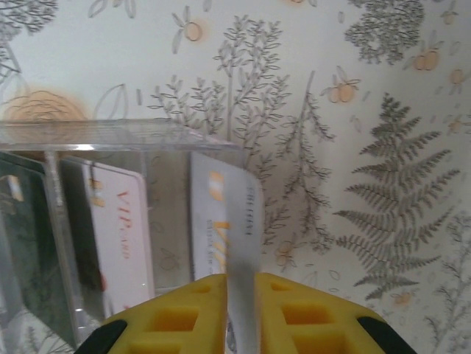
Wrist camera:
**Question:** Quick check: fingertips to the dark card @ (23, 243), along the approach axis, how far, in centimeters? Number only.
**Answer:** 3.8

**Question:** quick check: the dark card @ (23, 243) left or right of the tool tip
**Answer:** left

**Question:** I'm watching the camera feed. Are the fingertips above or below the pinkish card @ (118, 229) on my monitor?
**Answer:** Below

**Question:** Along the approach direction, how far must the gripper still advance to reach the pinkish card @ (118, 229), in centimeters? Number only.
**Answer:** 2.7

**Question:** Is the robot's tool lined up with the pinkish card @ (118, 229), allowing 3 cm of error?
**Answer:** Nope

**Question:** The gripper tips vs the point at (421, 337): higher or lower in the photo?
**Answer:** Higher

